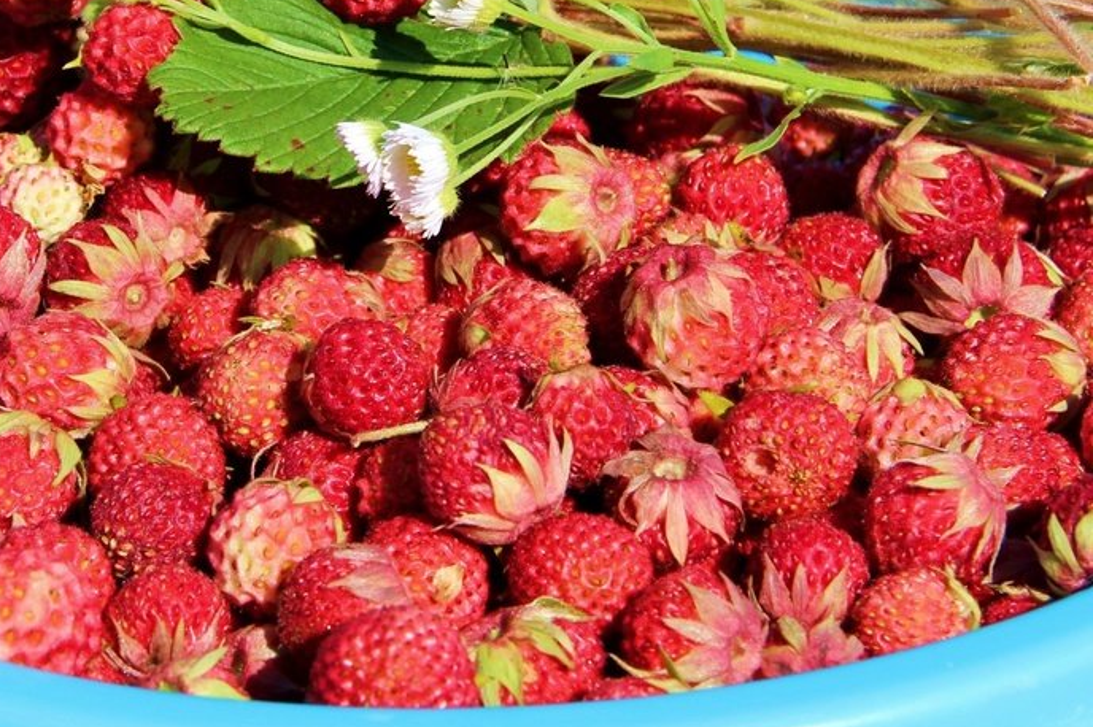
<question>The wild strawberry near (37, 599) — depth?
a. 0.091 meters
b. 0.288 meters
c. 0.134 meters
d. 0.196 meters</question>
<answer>b. 0.288 meters</answer>
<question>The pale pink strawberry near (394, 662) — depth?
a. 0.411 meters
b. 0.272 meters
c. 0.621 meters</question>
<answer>b. 0.272 meters</answer>
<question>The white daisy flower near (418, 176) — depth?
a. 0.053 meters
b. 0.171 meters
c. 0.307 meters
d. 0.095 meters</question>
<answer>c. 0.307 meters</answer>
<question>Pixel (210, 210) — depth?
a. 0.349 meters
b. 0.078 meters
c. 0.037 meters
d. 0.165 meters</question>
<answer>a. 0.349 meters</answer>
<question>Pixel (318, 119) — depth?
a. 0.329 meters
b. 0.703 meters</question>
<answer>a. 0.329 meters</answer>
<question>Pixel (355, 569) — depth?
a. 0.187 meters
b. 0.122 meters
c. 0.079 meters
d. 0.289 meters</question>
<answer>d. 0.289 meters</answer>
